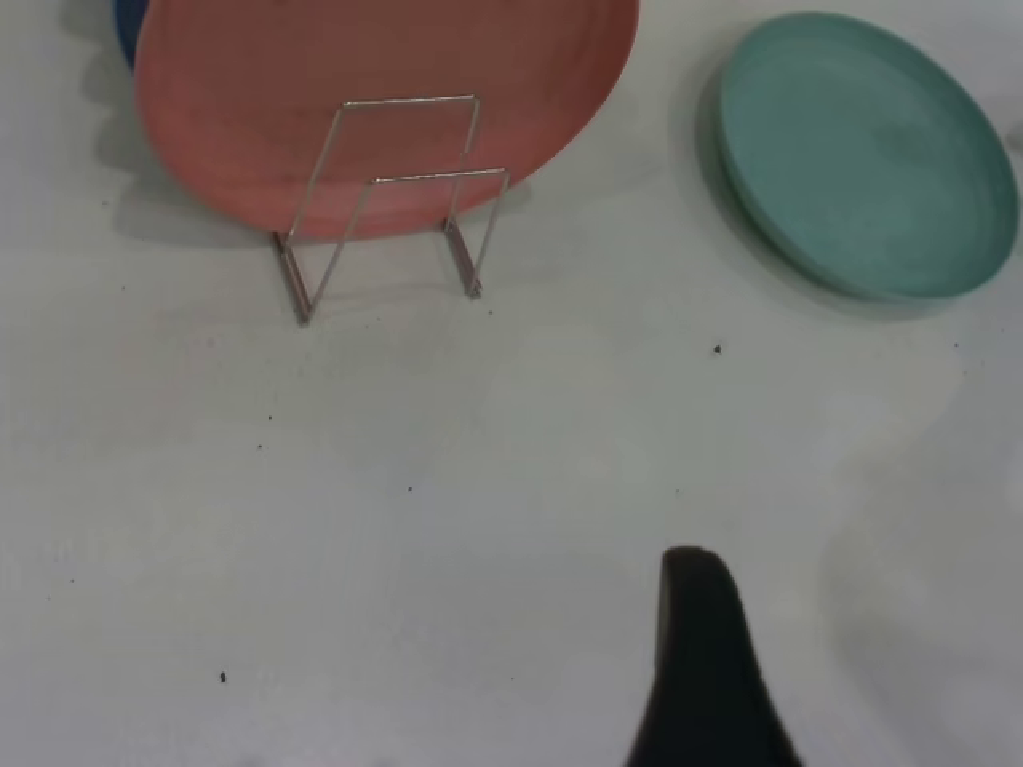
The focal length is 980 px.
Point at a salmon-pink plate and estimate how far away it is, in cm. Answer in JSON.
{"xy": [243, 80], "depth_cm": 38.3}
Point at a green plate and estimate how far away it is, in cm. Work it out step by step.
Position in the image: (865, 160)
Edge pixels: (743, 41), (984, 282)
Apparent size = √((984 - 743)² + (282 - 41)²) = 341 px
Real size ≈ 19.5 cm
Depth = focal length · real size / apparent size = 980 · 19.5 / 341 = 56.0 cm
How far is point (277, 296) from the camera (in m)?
0.440
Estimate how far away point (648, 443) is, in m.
0.469
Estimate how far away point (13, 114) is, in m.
0.435
